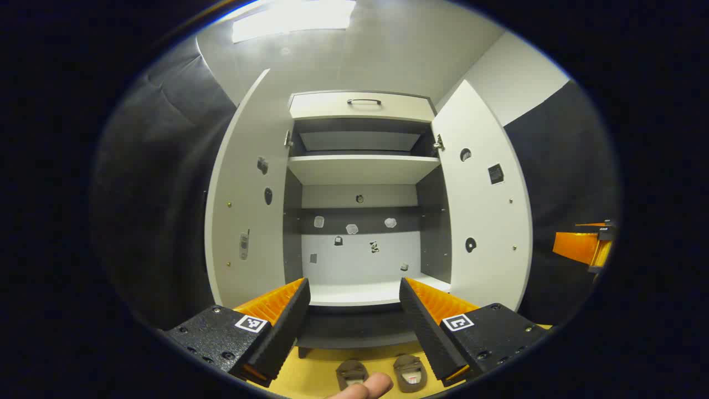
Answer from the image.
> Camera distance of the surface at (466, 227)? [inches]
About 14.3in.
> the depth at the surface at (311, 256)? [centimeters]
Somewhere near 68.1cm.
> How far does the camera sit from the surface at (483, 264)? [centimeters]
That's 28.7cm.
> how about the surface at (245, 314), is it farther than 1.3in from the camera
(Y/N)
Y
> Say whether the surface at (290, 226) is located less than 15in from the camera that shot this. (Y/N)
N
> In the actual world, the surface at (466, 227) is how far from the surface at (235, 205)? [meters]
Estimated: 0.481m.
